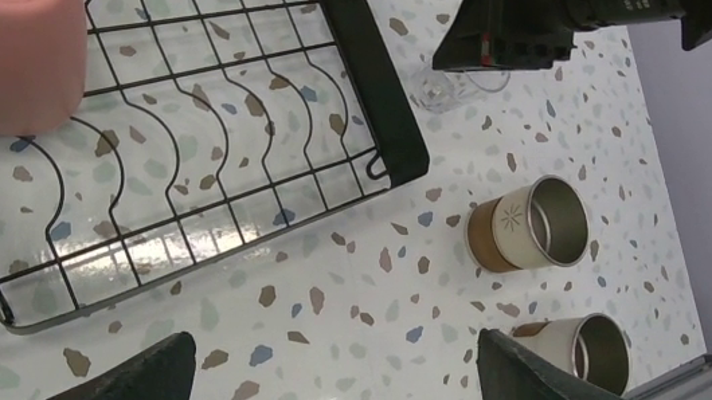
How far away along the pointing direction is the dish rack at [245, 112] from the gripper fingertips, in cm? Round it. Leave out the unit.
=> 26
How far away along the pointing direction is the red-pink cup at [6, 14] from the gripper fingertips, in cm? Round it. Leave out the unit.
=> 13
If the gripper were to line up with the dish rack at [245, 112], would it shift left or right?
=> left
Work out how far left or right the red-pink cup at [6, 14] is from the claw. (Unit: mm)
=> 133 to the left
